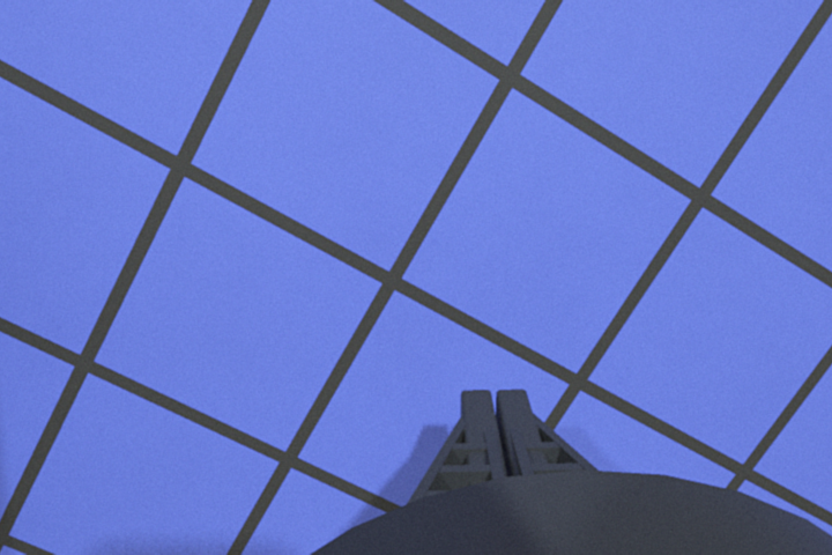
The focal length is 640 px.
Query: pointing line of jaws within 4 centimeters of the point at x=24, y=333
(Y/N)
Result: N
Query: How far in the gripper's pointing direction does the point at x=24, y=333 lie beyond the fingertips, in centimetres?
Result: 1.5
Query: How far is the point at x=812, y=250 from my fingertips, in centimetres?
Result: 7.5
